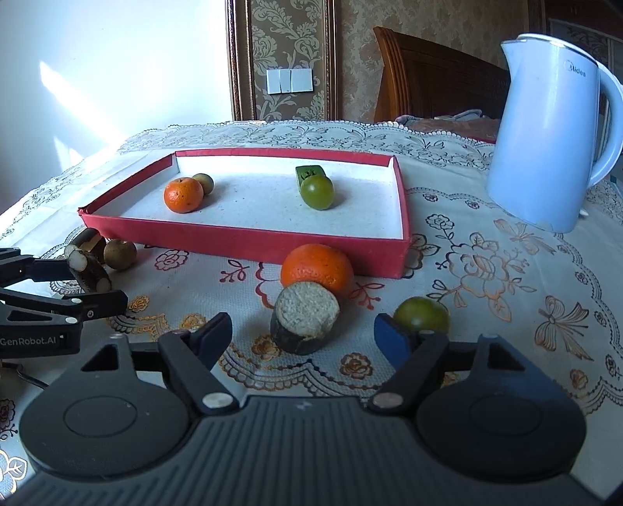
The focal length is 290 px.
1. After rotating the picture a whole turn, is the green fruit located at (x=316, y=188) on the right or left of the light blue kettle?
left
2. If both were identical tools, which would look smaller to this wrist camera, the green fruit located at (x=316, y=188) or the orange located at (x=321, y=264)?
the green fruit
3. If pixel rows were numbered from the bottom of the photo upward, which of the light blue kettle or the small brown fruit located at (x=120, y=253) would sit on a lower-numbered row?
the small brown fruit
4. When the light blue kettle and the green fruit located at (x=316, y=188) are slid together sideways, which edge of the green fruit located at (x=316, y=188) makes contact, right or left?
right
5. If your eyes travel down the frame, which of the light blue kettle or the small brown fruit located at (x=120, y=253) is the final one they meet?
the small brown fruit
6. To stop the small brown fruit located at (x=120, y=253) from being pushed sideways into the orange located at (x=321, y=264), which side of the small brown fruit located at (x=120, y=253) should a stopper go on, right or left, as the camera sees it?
right
